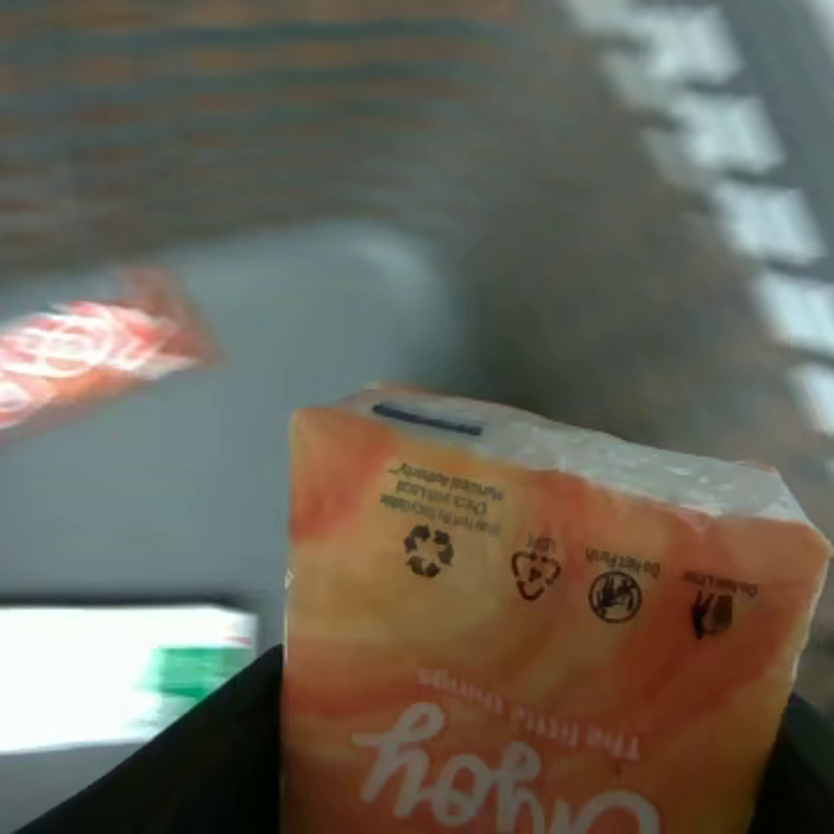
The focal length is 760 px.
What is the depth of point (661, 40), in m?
0.268
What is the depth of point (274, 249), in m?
0.388
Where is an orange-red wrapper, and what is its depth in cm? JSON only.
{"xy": [554, 580], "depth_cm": 7.0}
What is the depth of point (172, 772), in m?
0.064
